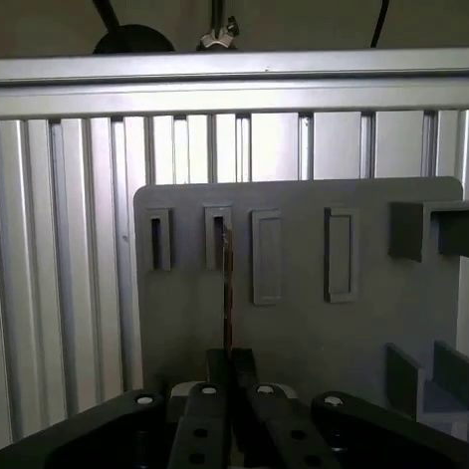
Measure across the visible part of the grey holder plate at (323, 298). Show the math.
Real span ≈ 20.6 cm
Opposite edges: (139, 296), (457, 290)
Apparent span = √((457 − 139)² + (296 − 290)²) = 318 px
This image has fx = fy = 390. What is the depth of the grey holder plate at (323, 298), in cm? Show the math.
Distance from the camera = focal length × real span / apparent span = 390 × 20.6 / 318 = 25.3 cm
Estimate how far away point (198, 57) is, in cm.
24.3
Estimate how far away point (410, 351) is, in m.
0.256
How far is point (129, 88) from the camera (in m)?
0.248
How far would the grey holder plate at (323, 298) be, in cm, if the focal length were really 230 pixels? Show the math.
Distance from the camera = focal length × real span / apparent span = 230 × 20.6 / 318 = 14.9 cm
